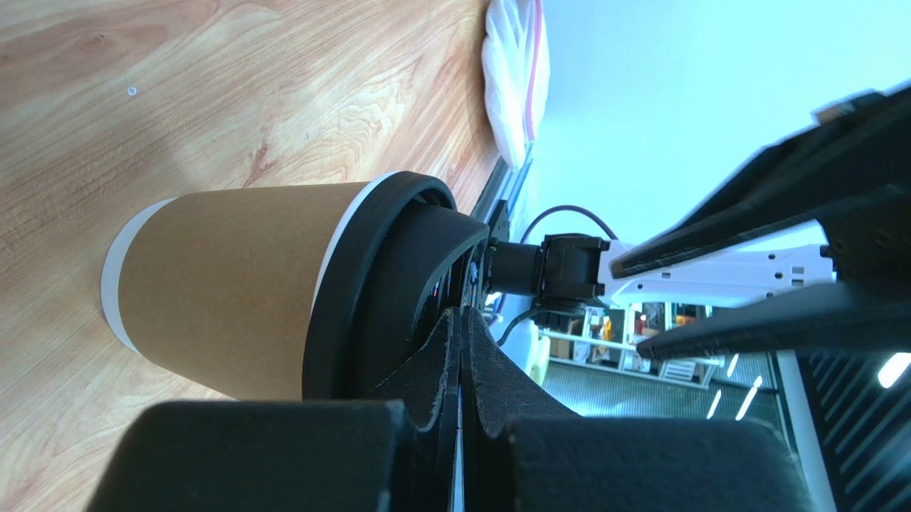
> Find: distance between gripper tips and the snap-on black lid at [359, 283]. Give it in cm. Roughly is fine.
5
